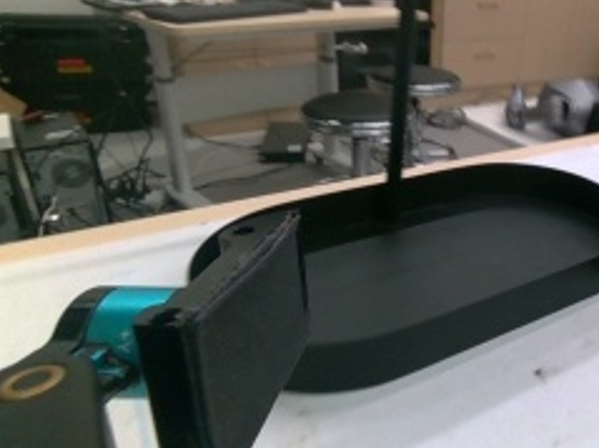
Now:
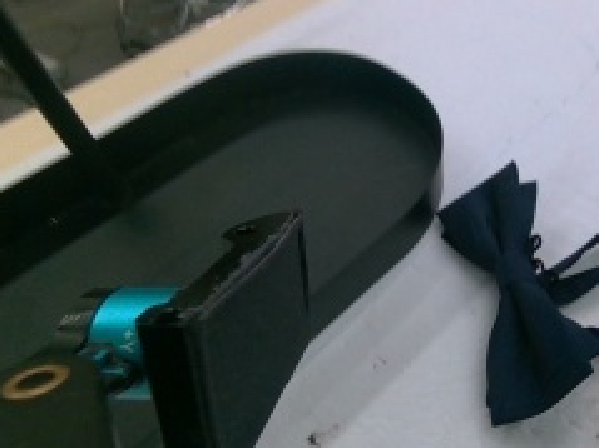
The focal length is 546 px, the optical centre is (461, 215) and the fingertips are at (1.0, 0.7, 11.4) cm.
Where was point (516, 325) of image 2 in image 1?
out of view
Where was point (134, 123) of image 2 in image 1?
[425, 177]
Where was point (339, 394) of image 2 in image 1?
[557, 352]
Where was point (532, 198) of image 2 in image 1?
out of view
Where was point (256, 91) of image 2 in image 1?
[491, 187]
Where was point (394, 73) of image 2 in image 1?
out of view
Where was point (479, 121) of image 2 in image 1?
out of view
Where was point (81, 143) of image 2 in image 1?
[394, 178]
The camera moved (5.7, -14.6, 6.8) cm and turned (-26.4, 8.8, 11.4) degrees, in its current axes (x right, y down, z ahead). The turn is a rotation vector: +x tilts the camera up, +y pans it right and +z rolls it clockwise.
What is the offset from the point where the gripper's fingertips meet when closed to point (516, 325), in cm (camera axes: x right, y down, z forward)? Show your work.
Same point in image 1: out of view, so can't triangulate
Depth by eye ≈ 22.5 cm
Right of the camera = (x - centre x) · depth / focal length = (516 - 461) · 22.5 / 546 = 2.3 cm
Down from the camera = (y - centre y) · depth / focal length = (325 - 215) · 22.5 / 546 = 4.5 cm
From the fingertips = (right, down, depth) - fingertips = (2.3, 4.5, 22.5) - (1.0, 0.7, 11.4) = (1.3, 3.8, 11.1) cm
If I closed now, would that point be between the fingertips? no
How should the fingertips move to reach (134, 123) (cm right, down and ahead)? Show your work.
Same point in image 1: (425, 177)
Lens distortion: small
Without the rotation = (425, 177) rotated by (26.4, -8.8, -11.4) degrees = (289, -89)
Shift in y = -89 - 123 = -212 px
Pixels from centre = -89 - 215 = -304 px
Depth = (focal length · move down - pixels from centre · move ahead) / shift = (546 · (-14.6) - (-304) · 6.8) / (-212) = (-7971.6 - (-2067.2)) / (-212) = -5904.4 / (-212) = 27.9 cm
Right of the camera ≈ -16.9 cm
Down from the camera ≈ -4.7 cm
From the fingertips = (right, down, depth) - fingertips = (-16.9, -4.7, 27.9) - (1.0, 0.7, 11.4) = (-17.9, -5.4, 16.5) cm
If I closed now, would that point be between the fingertips? no
